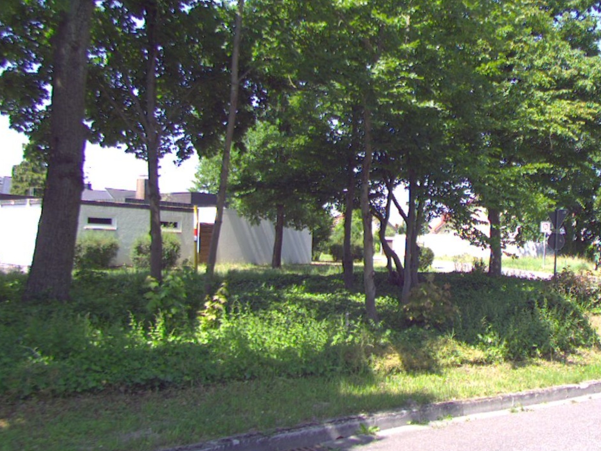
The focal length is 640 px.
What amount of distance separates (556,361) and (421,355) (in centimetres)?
193

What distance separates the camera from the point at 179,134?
1585 cm

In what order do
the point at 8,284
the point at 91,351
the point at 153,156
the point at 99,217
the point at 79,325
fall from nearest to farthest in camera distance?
1. the point at 91,351
2. the point at 79,325
3. the point at 8,284
4. the point at 153,156
5. the point at 99,217

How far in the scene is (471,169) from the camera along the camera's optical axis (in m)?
9.68

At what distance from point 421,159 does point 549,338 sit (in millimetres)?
3141

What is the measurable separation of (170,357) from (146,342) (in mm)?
635

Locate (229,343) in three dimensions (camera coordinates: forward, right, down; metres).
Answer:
(6.86, -0.75, 1.22)

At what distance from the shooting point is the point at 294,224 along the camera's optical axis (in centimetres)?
2751

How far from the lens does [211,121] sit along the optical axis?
16545 millimetres

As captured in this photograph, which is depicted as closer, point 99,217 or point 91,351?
point 91,351

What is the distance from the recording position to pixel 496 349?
7726 mm

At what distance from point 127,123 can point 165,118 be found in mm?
774

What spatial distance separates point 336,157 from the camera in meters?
14.3

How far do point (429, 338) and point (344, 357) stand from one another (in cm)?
164

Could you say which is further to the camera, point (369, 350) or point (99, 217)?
point (99, 217)

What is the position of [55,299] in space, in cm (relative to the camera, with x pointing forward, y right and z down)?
(953, -353, 104)

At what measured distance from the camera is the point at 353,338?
7.54 meters

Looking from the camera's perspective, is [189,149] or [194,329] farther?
[189,149]

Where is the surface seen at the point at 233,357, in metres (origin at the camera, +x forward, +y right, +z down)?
(6.58, -0.68, 1.31)

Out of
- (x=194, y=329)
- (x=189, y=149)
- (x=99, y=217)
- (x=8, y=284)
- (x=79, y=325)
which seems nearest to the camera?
(x=79, y=325)

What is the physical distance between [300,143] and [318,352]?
10.3 metres

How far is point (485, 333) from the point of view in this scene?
8226 millimetres

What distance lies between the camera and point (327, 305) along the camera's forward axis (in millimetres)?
10960
